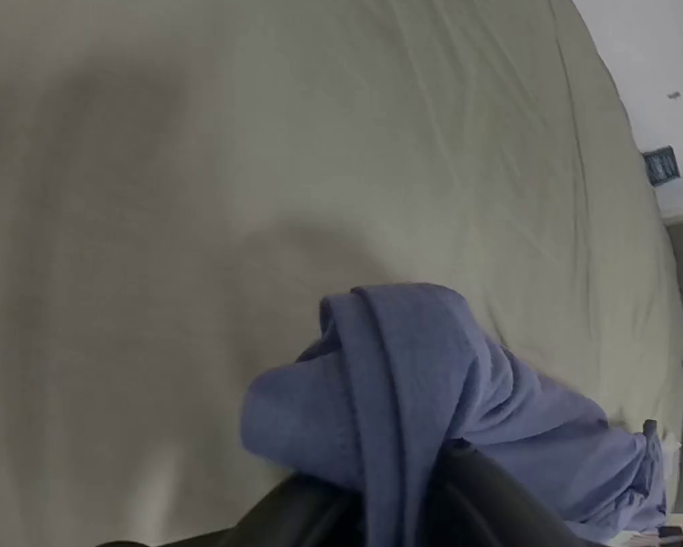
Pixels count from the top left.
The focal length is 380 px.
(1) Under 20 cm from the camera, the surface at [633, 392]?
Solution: no
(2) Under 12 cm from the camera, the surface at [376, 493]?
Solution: yes
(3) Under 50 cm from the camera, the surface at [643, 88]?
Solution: no
